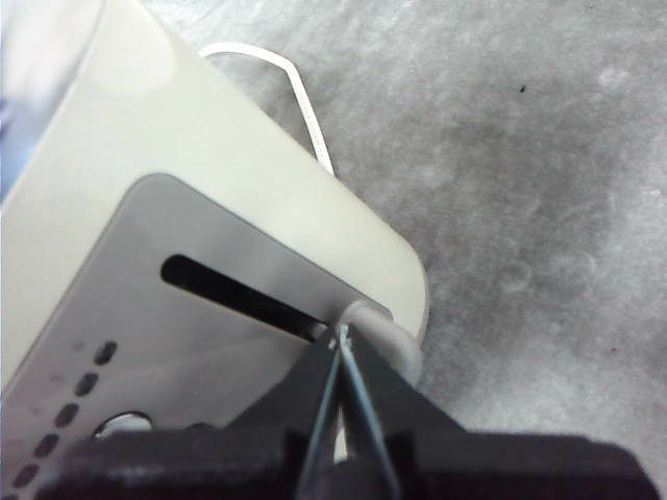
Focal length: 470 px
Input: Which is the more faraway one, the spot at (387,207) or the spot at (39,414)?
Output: That's the spot at (387,207).
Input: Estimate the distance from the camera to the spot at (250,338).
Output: It's 12.7 cm away.
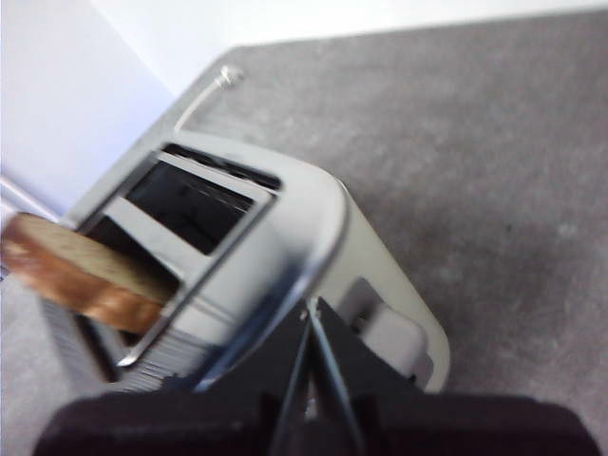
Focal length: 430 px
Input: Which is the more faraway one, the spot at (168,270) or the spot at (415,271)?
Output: That's the spot at (415,271).
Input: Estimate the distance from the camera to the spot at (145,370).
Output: It's 18.1 cm away.
